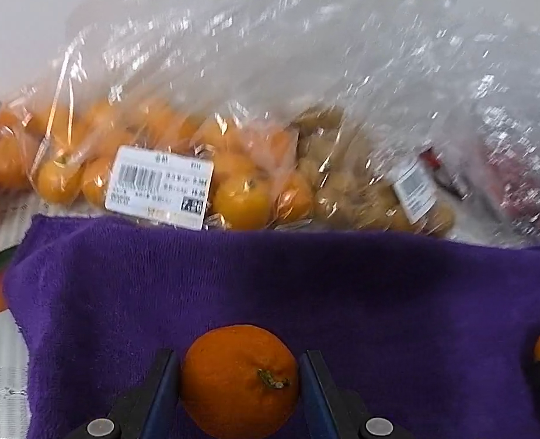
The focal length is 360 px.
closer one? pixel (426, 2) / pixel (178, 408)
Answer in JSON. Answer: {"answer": "pixel (178, 408)"}
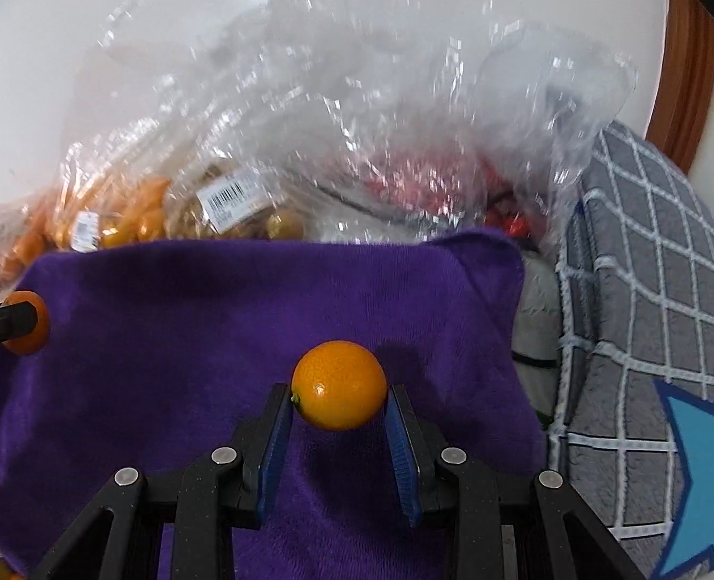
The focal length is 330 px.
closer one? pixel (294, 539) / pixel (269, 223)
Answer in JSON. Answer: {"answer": "pixel (294, 539)"}
